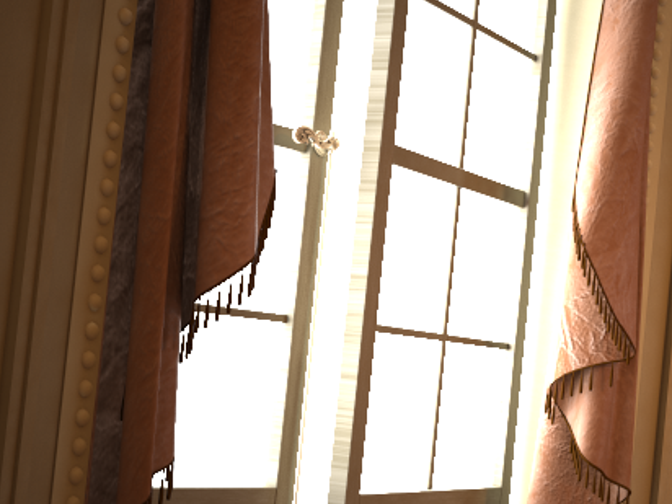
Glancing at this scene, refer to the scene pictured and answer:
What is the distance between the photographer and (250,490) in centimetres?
256

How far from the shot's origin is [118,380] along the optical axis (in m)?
2.15

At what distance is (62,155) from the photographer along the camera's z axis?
75.2 inches

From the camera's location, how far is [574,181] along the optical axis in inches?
115

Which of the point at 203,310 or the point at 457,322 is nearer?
the point at 203,310

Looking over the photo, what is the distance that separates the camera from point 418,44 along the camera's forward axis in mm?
2741

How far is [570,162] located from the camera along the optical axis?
10.3ft

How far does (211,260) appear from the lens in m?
1.99

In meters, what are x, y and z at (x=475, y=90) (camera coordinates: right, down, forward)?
(0.28, -0.33, 2.93)

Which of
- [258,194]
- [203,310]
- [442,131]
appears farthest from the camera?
[442,131]

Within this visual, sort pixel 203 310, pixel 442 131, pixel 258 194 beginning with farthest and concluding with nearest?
1. pixel 442 131
2. pixel 203 310
3. pixel 258 194

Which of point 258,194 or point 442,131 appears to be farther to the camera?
point 442,131

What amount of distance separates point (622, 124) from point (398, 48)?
51cm

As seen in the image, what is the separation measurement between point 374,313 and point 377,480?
32 centimetres

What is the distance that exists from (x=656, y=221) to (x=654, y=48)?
1.19ft

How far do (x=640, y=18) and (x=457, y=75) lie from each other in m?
0.39

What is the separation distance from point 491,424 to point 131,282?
1145mm

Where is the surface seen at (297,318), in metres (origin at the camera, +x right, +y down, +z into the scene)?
(-0.07, 0.12, 2.63)

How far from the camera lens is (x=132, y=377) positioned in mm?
1993

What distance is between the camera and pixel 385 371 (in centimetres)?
269

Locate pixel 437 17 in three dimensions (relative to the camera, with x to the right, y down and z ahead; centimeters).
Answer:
(20, -45, 280)

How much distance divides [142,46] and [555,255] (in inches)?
50.4
